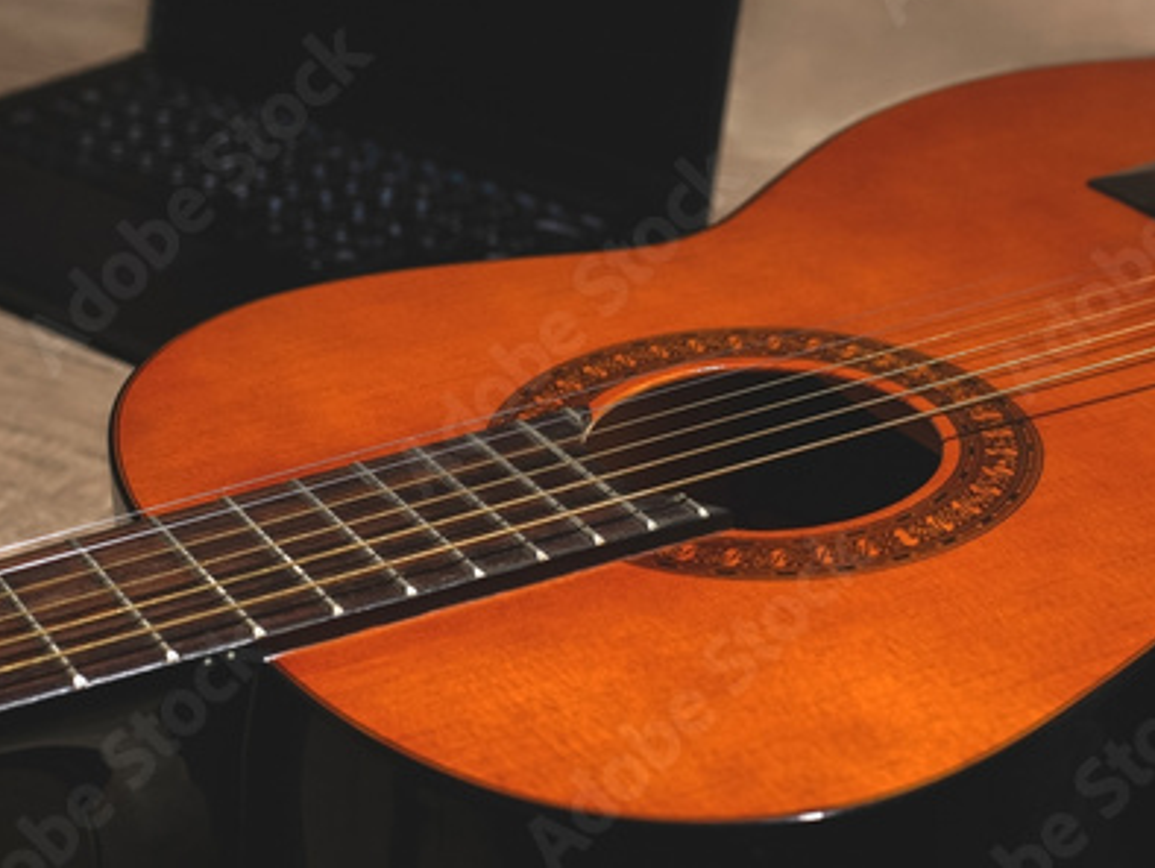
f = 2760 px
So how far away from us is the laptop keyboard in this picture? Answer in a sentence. Looking through the camera, the laptop keyboard is about 1088 mm away.
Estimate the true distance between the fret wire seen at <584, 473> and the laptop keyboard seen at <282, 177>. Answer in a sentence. As the crow flies, the fret wire seen at <584, 473> to the laptop keyboard seen at <282, 177> is 371 mm.
